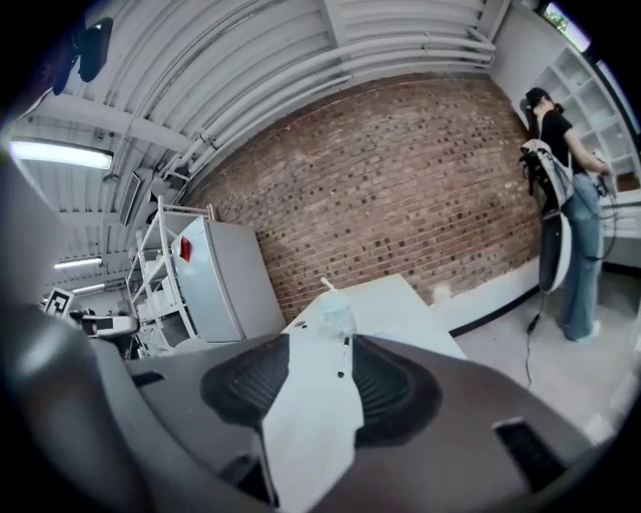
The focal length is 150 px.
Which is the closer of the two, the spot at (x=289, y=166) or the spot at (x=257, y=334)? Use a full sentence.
Between the spot at (x=289, y=166) and the spot at (x=257, y=334), the one closer to the camera is the spot at (x=257, y=334).
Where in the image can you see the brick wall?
(x=402, y=180)
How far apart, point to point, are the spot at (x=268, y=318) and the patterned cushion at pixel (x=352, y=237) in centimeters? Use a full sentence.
I can't see the patterned cushion here.
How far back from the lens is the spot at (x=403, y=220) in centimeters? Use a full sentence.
Looking through the camera, the spot at (x=403, y=220) is about 107.9 centimetres away.
